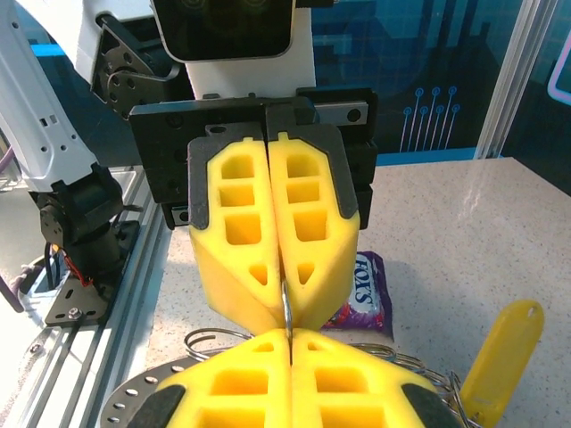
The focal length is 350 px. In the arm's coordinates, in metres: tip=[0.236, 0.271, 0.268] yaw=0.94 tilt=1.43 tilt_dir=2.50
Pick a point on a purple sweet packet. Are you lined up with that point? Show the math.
Purple sweet packet: pixel (366, 285)
Where the gripper would land if lowered vertically: (292, 347)
Error right in the image ≈ 0.096 m
Error up in the image ≈ 0.242 m
Image right, in the arm's axes = (cos(yaw), sin(yaw)) = (cos(0.94), sin(0.94)) = (0.590, 0.808)
Image up, in the arm's axes = (-sin(yaw), cos(yaw)) = (-0.808, 0.590)
Move = error right × image right + error up × image up = 0.096 × (0.590, 0.808) + 0.242 × (-0.808, 0.590) = (-0.139, 0.220) m
New position = tip + move = (0.236, 0.271) + (-0.139, 0.220) = (0.097, 0.491) m
Distance to move = √((-0.139)² + 0.220²) = 0.260 m
Lined up (within 0.02 m)? 0.260 ≥ 0.02, so no
